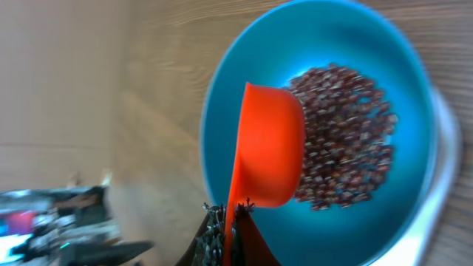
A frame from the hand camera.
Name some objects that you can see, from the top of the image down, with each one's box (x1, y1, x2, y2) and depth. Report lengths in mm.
- blue bowl: [201, 1, 437, 266]; 178 mm
- white kitchen scale: [371, 89, 462, 266]; 158 mm

